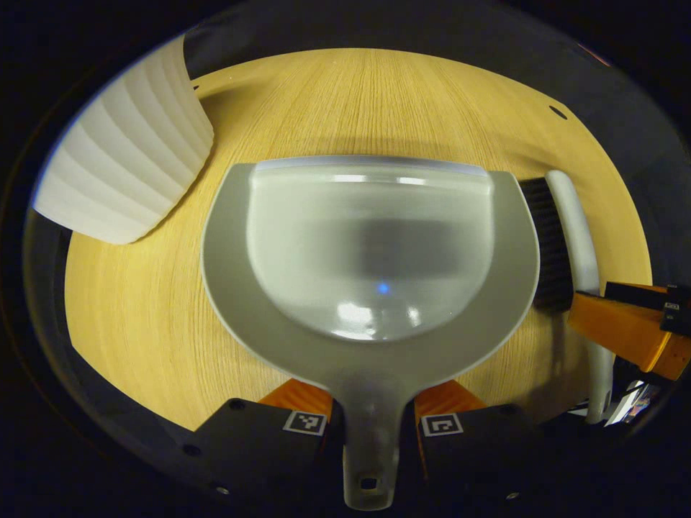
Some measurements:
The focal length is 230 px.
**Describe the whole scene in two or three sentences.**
A grey dustpan lies on a light wood-grain surface, with its handle between orange and black gripper fingers at the bottom. To the right, another orange and black gripper is at a brush with dark bristles and a pale handle. A white ridged object stands at the upper left, and the edges of the view are dark.

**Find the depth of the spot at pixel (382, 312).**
14.3 cm

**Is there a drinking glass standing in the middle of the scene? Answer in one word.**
No

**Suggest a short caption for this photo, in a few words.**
Robot grippers with dustpan and brush

